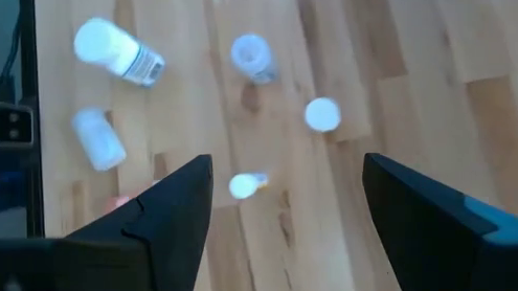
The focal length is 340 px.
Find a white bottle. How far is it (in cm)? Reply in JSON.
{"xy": [109, 49], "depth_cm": 29.2}
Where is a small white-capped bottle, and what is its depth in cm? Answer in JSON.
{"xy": [97, 136], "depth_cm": 34.1}
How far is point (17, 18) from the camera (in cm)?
42.5
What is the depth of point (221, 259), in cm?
32.8
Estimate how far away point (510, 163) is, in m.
0.29
